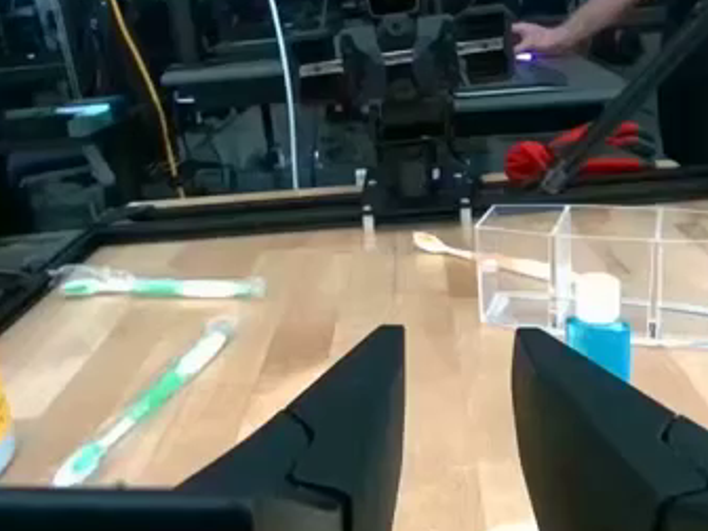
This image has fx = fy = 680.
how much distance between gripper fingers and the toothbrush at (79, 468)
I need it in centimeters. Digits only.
34.7
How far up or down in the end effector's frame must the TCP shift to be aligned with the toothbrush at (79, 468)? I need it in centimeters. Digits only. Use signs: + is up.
-19.7
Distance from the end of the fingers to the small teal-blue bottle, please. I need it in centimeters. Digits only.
27.6
